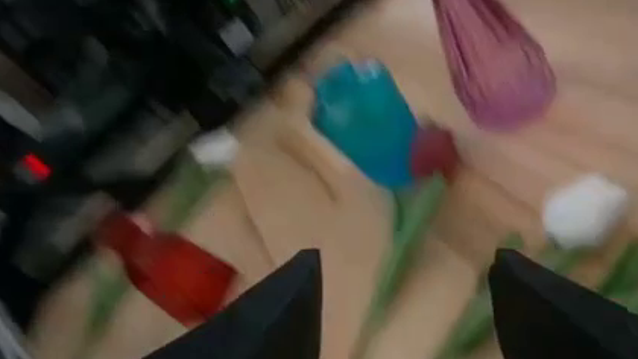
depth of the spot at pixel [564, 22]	15.1 inches
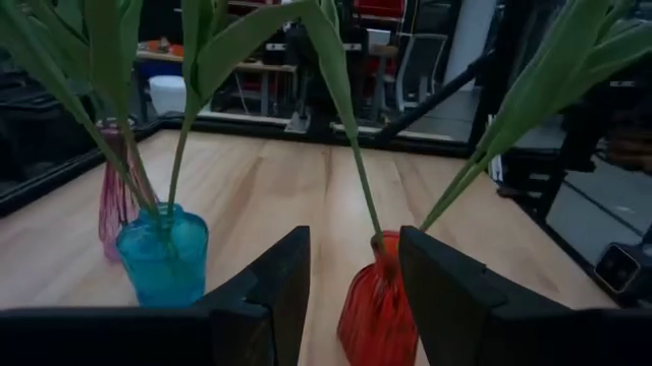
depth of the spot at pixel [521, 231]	18.6 inches
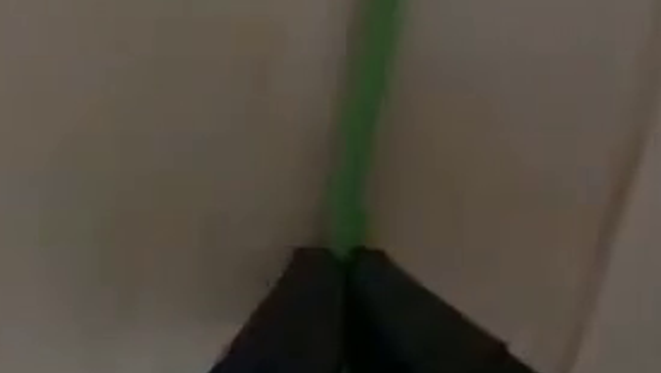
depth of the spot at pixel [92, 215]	4.0 inches
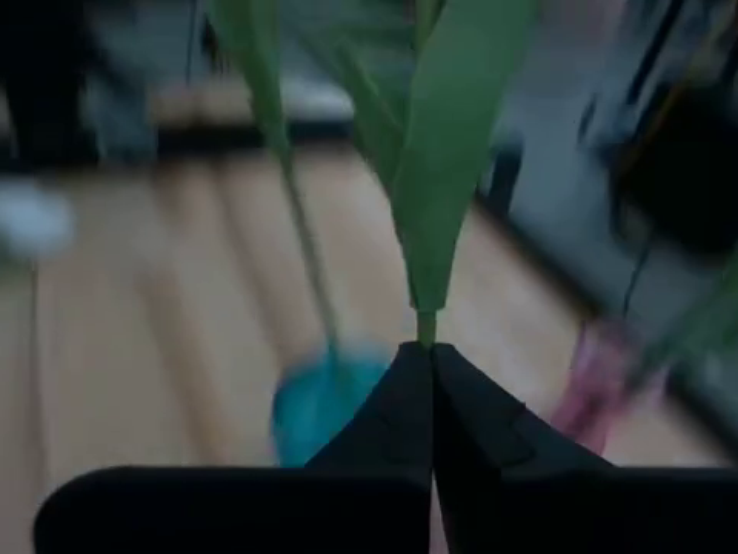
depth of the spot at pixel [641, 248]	78.6 inches
